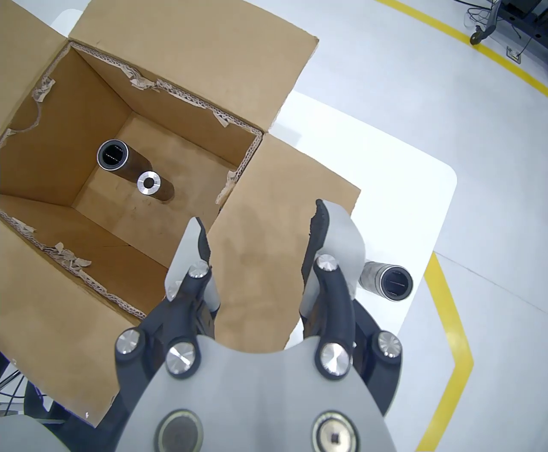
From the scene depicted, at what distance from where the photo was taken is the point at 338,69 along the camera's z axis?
112.8 cm

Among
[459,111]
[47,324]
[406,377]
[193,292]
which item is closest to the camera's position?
[193,292]

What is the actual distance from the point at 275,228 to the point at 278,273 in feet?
0.146

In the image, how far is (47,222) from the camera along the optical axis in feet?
0.847

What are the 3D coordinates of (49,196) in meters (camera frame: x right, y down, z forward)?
(-0.361, -0.036, 0.317)

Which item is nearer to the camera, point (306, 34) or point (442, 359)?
point (306, 34)

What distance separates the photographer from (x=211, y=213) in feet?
1.186

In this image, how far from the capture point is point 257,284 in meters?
0.201

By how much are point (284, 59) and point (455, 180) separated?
15.59 inches

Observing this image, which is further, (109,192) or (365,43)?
(365,43)

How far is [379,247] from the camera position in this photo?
0.358m

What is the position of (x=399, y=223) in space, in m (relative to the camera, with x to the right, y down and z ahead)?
(0.243, 0.009, 0.363)

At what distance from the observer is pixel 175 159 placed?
0.374 m

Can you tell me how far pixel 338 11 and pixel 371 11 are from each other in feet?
0.759

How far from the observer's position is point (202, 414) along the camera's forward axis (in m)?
0.046

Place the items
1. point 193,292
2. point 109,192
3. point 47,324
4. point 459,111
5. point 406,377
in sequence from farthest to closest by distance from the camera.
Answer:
1. point 459,111
2. point 406,377
3. point 109,192
4. point 47,324
5. point 193,292

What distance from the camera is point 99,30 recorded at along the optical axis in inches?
9.01

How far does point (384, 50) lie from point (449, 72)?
0.432m

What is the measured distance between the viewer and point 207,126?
0.272 meters

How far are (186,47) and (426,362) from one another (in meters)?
1.362

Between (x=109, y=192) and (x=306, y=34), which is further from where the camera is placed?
(x=109, y=192)

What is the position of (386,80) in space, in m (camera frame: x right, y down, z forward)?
(0.696, -0.801, 1.117)

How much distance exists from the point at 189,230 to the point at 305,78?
1319 millimetres
